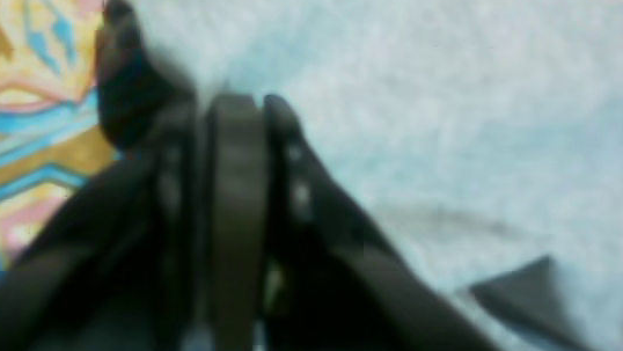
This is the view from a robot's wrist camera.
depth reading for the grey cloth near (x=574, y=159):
7 inches.
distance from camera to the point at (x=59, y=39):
6 inches.
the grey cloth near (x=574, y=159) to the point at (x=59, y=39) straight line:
5 inches.
